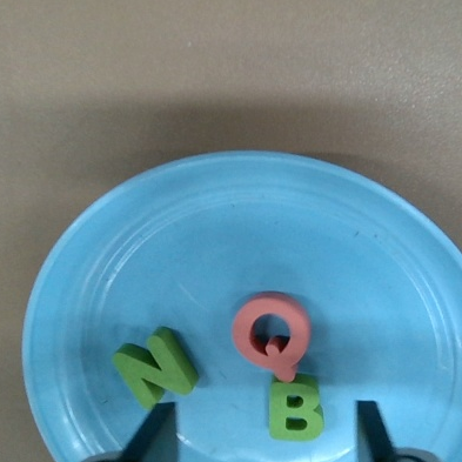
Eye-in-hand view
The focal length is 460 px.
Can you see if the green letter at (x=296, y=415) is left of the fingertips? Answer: no
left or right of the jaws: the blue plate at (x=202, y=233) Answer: It's left for the blue plate at (x=202, y=233).
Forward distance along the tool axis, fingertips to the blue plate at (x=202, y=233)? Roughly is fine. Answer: 1 in.
